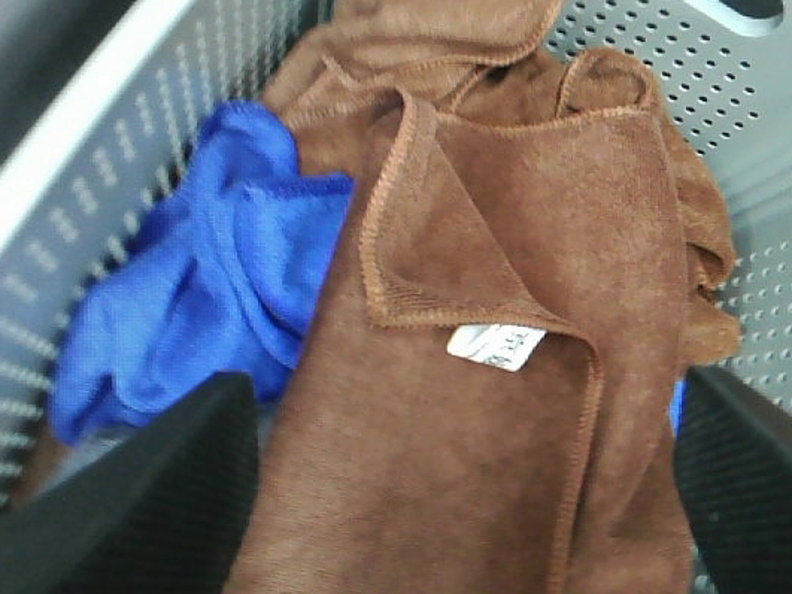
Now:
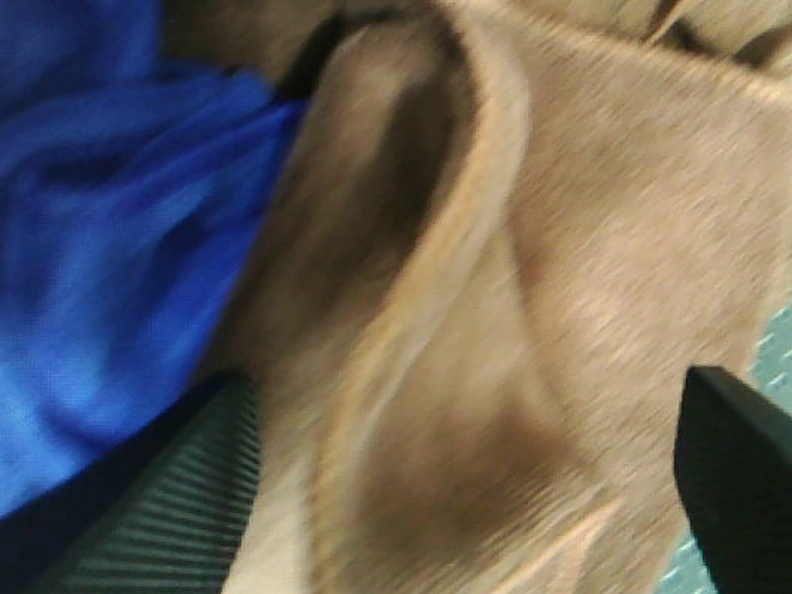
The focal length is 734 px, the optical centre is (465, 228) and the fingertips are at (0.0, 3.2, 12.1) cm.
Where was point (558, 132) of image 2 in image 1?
[517, 179]
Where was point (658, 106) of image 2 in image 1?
[567, 146]
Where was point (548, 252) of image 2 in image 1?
[534, 242]
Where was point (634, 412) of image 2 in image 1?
[617, 323]
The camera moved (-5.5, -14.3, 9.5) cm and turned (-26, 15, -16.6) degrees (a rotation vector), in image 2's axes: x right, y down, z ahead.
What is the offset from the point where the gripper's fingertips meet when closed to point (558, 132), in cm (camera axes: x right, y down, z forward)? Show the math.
Match in image 1: (517, 179)
Lens distortion: small
Without the rotation = (517, 179) rotated by (26, -15, 16.6) degrees = (384, -203)
Parallax in y = -203 - 132 = -335 px
Pixels from centre = -203 - 228 = -431 px
Depth = (focal length * move down - pixels from centre * move ahead) / parallax = (734 * (-14.3) - (-431) * 9.5) / (-335) = (-10496.2 - (-4094.5)) / (-335) = -6401.7 / (-335) = 19.1 cm
Right of the camera = (x - centre x) * depth / focal length = (558 - 465) * 19.1 / 734 = 2.4 cm
Down from the camera = (y - centre y) * depth / focal length = (132 - 228) * 19.1 / 734 = -2.5 cm
Offset = (right, down, depth) - fingertips = (2.4, -2.5, 19.1) - (0.0, 3.2, 12.1) = (2.4, -5.7, 7.0) cm
Would closing now pinch that exact spot? no
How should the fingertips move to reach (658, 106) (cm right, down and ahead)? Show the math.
Match in image 1: (567, 146)
Lens distortion: small
Without the rotation = (567, 146) rotated by (26, -15, 16.6) degrees = (451, -221)
Parallax in y = -221 - 106 = -327 px
Pixels from centre = -221 - 228 = -449 px
Depth = (focal length * move down - pixels from centre * move ahead) / parallax = (734 * (-14.3) - (-449) * 9.5) / (-327) = (-10496.2 - (-4265.5)) / (-327) = -6230.7 / (-327) = 19.1 cm
Right of the camera = (x - centre x) * depth / focal length = (658 - 465) * 19.1 / 734 = 5.0 cm
Down from the camera = (y - centre y) * depth / focal length = (106 - 228) * 19.1 / 734 = -3.2 cm
Offset = (right, down, depth) - fingertips = (5.0, -3.2, 19.1) - (0.0, 3.2, 12.1) = (5.0, -6.4, 7.0) cm
Would closing now pinch that exact spot? no
